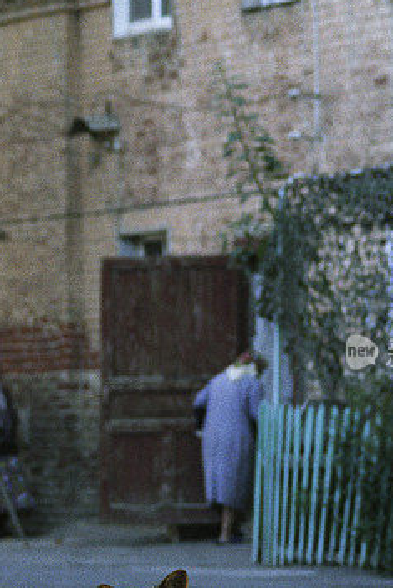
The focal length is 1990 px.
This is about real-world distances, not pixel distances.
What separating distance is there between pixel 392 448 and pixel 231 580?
165cm

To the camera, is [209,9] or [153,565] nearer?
[153,565]

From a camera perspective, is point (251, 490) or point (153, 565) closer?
point (153, 565)

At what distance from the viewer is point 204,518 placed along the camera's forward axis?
64.3ft

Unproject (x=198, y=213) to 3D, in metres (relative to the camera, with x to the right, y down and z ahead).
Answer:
(0.02, -0.85, 21.21)

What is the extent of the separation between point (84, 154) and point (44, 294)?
1642 mm

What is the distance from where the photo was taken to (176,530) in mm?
19923

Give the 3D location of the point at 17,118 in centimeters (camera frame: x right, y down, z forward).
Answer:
(-207, -203, 2304)

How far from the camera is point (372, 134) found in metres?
19.9

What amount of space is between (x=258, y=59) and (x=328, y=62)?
3.03 ft

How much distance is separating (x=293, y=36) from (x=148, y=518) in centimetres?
517

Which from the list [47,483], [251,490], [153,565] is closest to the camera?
[153,565]

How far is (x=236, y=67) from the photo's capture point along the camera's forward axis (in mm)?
21135

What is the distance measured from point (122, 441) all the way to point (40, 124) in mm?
4392

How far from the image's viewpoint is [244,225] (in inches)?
792

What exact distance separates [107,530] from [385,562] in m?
5.99

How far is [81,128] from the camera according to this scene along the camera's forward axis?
22.4 metres

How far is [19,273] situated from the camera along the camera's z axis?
2295cm

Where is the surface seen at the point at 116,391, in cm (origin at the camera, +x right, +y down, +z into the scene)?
(-82, 99, 2030)

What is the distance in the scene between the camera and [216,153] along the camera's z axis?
2111 cm

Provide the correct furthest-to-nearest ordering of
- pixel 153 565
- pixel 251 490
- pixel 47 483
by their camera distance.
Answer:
pixel 47 483 → pixel 251 490 → pixel 153 565

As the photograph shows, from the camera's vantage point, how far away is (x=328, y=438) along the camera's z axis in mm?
16196
